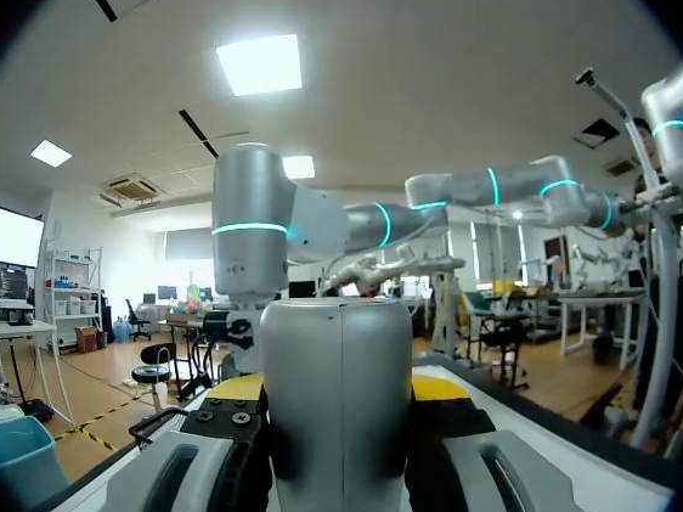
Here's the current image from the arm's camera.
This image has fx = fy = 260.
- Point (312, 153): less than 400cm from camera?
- Yes
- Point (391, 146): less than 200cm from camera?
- No
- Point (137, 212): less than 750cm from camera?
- Yes
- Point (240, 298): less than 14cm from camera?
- No
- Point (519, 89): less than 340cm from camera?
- Yes
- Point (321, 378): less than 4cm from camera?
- No
